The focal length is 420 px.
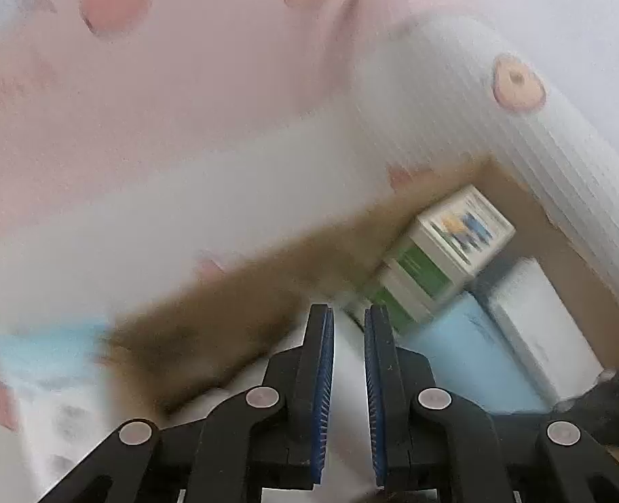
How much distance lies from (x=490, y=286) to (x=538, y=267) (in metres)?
0.058

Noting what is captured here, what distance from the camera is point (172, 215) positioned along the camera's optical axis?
39.2 centimetres

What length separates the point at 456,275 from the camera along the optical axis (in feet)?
0.855

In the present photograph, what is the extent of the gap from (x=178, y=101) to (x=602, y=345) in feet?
1.541

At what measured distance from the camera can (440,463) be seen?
6.7 centimetres

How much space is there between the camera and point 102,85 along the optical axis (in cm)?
35.0

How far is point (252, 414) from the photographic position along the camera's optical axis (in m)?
0.078

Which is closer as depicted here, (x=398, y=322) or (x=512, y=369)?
(x=512, y=369)

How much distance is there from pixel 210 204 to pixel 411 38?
0.860ft

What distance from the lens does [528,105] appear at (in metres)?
0.316

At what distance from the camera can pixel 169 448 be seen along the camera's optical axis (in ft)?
0.240

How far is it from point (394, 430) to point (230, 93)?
1.411 ft

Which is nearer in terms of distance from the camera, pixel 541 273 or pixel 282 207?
pixel 541 273

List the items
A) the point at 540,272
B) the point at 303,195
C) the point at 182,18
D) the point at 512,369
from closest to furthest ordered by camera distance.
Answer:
the point at 512,369 < the point at 540,272 < the point at 182,18 < the point at 303,195

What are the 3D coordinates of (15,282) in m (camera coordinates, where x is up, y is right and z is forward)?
(-0.033, -0.253, 0.293)

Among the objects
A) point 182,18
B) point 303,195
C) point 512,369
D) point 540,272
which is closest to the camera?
point 512,369

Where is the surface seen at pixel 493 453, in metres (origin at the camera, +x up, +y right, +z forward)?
(-0.036, 0.030, 0.061)

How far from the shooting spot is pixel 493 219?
0.297 metres

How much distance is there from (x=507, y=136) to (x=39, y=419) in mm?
427

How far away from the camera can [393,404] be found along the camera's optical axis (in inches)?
3.21

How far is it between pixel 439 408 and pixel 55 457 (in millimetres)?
258

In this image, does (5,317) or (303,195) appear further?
(303,195)

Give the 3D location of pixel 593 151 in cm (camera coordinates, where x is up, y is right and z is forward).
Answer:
(8.4, 24.7, 29.7)
